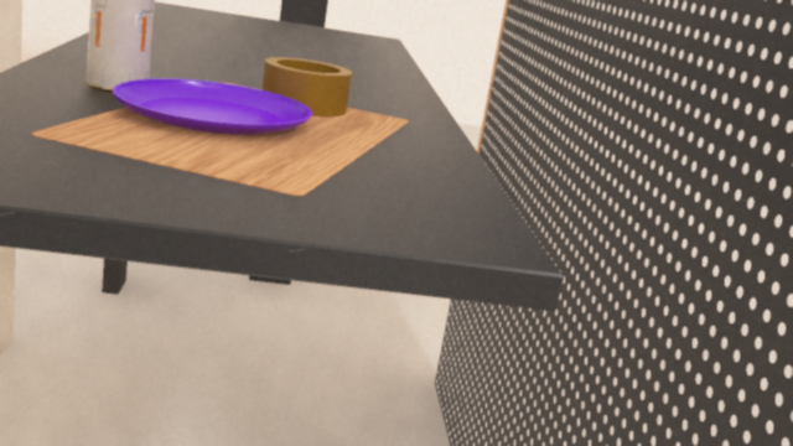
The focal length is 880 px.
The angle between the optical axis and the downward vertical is 72°.
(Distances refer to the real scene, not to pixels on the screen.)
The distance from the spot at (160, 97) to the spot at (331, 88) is 19 centimeters.
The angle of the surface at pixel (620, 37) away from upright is 0°.
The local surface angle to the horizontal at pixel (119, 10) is 90°.
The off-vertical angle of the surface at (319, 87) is 0°.
